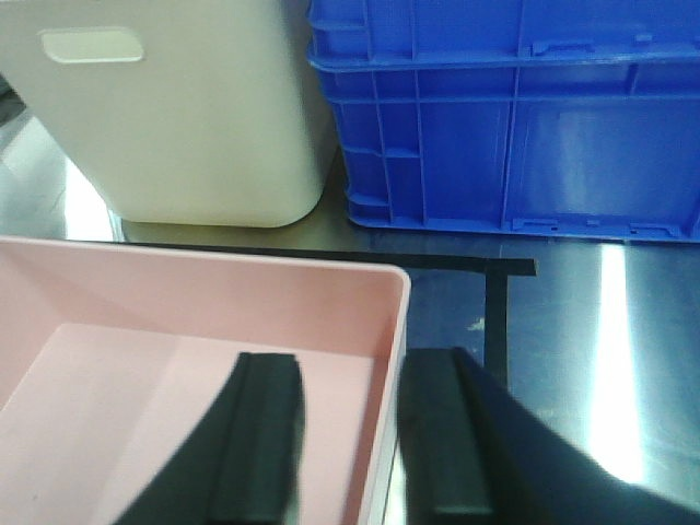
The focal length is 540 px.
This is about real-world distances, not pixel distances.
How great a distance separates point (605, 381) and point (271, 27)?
32.4cm

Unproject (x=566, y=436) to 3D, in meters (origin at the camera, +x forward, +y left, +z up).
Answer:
(0.342, -0.135, -0.121)

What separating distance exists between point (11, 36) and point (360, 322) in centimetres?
31.4

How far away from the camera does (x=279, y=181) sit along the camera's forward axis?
45.4 cm

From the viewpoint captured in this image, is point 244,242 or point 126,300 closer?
point 126,300

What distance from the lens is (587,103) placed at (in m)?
0.356

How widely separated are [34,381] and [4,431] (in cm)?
4.1

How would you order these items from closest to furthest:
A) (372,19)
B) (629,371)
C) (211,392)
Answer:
(372,19), (629,371), (211,392)

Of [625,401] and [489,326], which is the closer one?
[625,401]

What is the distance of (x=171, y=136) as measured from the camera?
0.423m

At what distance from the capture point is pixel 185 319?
1.356 feet

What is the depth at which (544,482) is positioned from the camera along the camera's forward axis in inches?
2.66

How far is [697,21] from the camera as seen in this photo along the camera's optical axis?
29.5 cm

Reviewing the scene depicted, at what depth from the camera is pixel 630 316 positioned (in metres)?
0.392

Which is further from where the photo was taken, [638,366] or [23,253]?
[23,253]

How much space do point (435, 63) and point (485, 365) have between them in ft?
0.683

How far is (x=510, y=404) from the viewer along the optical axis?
3.45 inches

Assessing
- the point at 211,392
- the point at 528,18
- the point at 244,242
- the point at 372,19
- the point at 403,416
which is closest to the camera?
the point at 403,416

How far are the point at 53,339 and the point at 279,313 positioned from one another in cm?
21.1

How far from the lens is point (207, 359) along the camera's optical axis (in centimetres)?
41.3

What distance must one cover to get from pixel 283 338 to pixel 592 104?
26.6cm

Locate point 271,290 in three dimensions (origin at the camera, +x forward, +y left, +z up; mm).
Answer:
(361, 52, -31)

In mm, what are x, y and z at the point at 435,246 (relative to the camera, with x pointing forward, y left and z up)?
(464, -74, -2)
